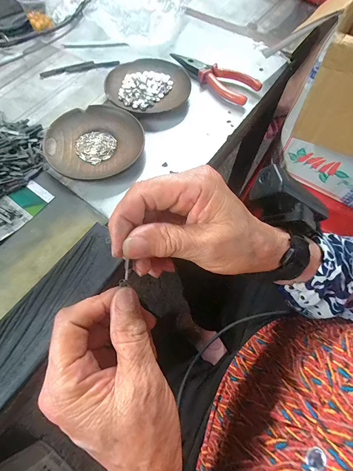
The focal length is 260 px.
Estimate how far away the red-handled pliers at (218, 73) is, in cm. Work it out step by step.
Edge pixels: (169, 54), (261, 87)
True size across the view ≈ 14.5 cm
Size in the image = √((261 − 169)² + (87 − 54)²) = 98 px
Distance from the camera = focal length × true size / size in the image = 260 × 14.5 / 98 = 38.5 cm
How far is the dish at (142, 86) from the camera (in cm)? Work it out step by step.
Edge pixels: (103, 86), (191, 86)
True size across the view ≈ 12.2 cm
Size in the image = 191 − 103 = 88 px
Distance from the camera = focal length × true size / size in the image = 260 × 12.2 / 88 = 36.0 cm
